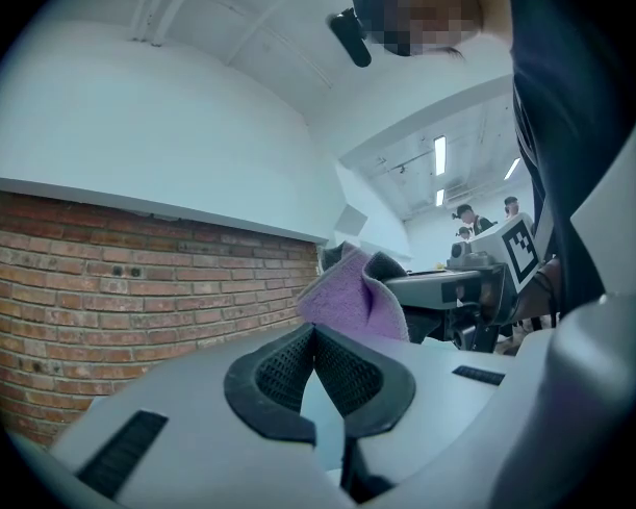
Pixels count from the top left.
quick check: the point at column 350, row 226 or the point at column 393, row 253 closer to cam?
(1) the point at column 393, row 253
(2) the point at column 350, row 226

(2) the point at column 350, row 226

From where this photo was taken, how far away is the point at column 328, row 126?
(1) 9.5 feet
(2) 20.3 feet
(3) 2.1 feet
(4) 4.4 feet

(4) 4.4 feet

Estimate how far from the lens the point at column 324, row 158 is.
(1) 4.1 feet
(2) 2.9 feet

(1) 4.1 feet

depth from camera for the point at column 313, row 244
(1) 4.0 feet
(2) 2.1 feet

(1) 4.0 feet

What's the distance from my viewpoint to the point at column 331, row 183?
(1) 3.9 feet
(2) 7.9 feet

(1) 3.9 feet

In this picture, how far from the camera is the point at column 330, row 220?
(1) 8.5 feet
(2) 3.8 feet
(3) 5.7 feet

(2) 3.8 feet

